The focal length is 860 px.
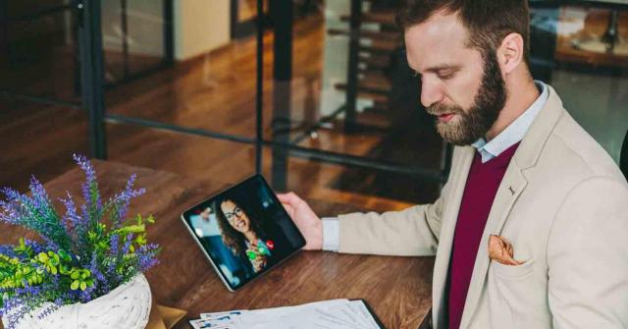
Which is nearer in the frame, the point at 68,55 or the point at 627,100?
the point at 627,100

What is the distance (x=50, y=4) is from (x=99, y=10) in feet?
0.99

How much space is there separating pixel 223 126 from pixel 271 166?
30 cm

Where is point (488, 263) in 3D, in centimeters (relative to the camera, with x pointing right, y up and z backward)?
(36, -21, -178)

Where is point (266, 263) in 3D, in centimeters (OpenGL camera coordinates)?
(-11, -23, -196)

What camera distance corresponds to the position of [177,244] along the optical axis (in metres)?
2.05

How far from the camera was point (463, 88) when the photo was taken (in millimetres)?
1807

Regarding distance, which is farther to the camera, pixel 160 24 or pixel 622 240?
pixel 160 24

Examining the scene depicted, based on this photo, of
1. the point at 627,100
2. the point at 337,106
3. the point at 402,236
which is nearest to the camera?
the point at 402,236

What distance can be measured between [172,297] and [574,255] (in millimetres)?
824

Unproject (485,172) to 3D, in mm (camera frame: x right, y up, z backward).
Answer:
(390, -18, -1952)

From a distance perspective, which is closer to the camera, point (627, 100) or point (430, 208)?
point (430, 208)

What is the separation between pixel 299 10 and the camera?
376cm

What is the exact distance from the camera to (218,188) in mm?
2395

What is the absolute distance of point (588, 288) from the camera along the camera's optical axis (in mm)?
1560

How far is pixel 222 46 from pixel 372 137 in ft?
2.74

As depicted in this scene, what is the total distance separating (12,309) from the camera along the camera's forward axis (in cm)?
146

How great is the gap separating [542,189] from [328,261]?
56 centimetres

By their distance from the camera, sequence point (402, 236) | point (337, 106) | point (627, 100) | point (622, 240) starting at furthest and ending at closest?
1. point (337, 106)
2. point (627, 100)
3. point (402, 236)
4. point (622, 240)

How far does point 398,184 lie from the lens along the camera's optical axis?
3959mm

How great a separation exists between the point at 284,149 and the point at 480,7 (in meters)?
2.35

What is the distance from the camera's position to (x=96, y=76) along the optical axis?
4.16 metres

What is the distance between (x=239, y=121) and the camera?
405 cm
